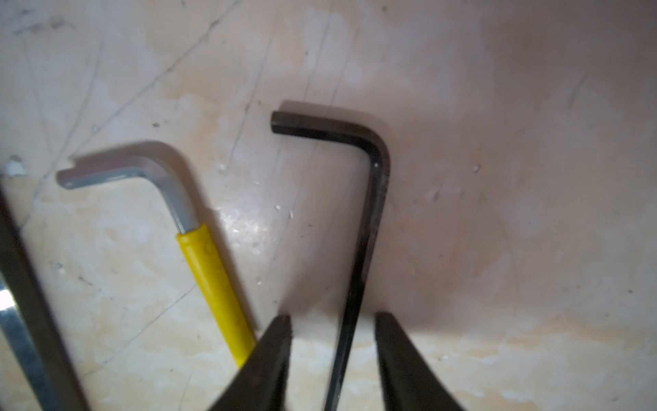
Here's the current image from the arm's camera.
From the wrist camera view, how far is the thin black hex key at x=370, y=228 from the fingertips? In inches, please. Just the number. 1.9
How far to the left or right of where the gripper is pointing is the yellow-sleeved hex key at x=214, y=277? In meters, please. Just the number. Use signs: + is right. -0.042
